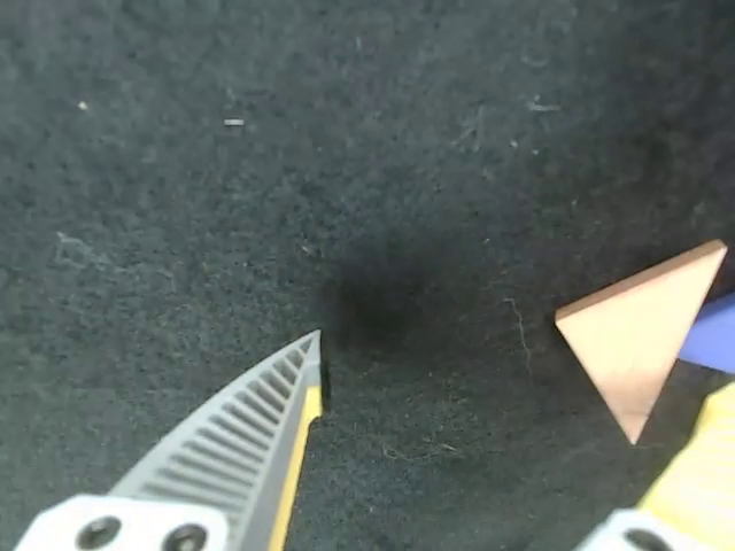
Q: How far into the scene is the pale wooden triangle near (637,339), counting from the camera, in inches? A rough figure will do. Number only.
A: 5
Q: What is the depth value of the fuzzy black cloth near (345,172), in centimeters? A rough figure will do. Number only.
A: 10
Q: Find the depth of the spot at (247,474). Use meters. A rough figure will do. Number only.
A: 0.08
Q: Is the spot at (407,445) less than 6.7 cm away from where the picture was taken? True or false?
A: false
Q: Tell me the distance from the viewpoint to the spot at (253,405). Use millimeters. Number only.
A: 101
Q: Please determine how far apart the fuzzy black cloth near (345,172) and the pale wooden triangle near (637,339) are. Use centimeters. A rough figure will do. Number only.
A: 8
